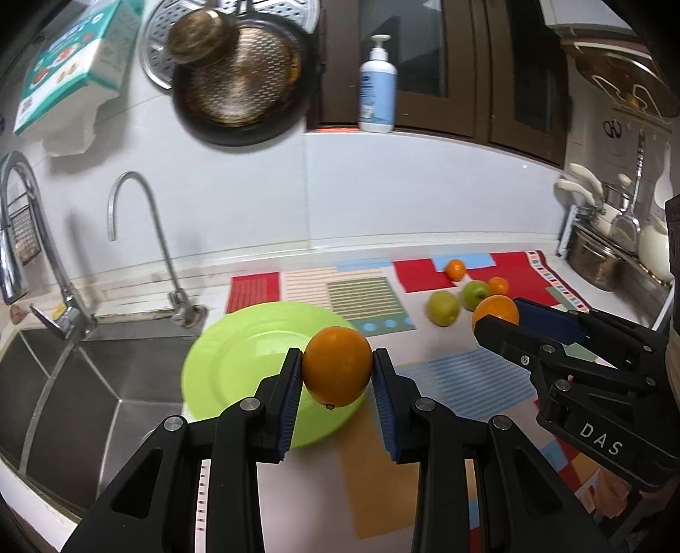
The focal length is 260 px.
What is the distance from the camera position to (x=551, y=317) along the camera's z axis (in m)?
0.122

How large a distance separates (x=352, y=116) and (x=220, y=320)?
1.345 ft

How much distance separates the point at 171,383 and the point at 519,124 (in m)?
0.876

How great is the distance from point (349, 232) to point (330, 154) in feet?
0.475

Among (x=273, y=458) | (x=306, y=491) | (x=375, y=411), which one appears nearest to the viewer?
(x=273, y=458)

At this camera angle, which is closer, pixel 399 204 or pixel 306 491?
pixel 306 491

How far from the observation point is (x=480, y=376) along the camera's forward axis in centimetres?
27.8

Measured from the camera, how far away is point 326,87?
1.191 feet

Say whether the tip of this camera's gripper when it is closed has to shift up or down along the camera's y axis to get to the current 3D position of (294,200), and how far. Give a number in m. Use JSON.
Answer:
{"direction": "up", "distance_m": 0.181}

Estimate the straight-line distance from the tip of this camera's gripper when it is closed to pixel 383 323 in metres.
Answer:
0.244

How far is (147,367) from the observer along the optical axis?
0.308 meters

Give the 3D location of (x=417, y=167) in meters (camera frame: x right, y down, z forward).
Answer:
(0.143, -0.214, 0.411)

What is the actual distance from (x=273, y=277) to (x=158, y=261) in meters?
0.234

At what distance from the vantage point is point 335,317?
347mm

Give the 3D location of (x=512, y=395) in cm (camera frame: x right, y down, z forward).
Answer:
(21.3, 12.9, 24.6)

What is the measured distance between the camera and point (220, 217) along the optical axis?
40.0cm

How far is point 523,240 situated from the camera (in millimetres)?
531

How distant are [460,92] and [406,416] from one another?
599 mm

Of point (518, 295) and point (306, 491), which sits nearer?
point (306, 491)

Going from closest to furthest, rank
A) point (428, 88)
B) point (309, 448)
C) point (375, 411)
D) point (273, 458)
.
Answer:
point (273, 458), point (309, 448), point (375, 411), point (428, 88)

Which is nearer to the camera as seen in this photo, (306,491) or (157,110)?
(306,491)

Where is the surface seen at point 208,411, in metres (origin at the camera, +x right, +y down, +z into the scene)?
(-0.133, 0.126, 0.225)

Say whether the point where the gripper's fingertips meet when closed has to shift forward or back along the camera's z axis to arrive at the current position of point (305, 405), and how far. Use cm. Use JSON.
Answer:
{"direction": "forward", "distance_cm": 12.0}

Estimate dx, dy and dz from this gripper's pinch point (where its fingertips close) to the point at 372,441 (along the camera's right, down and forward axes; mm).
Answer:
(34, 113, 90)

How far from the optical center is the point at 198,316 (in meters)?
0.393

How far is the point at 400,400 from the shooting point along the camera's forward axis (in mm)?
84

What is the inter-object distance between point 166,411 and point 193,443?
0.277 meters
